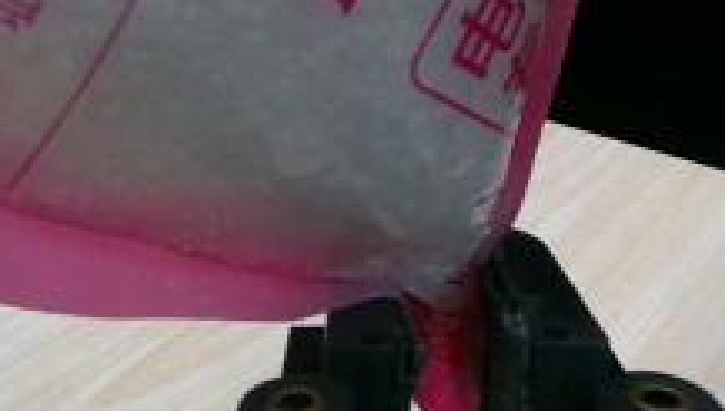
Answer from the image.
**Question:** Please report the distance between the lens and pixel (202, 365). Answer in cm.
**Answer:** 23.1 cm or so.

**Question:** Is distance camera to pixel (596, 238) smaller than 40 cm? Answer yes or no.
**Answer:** Yes

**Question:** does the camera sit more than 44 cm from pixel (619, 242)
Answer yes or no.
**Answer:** No

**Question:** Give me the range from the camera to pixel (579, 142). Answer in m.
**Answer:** The depth is 0.359 m.

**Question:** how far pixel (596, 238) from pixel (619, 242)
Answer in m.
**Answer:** ~0.009 m

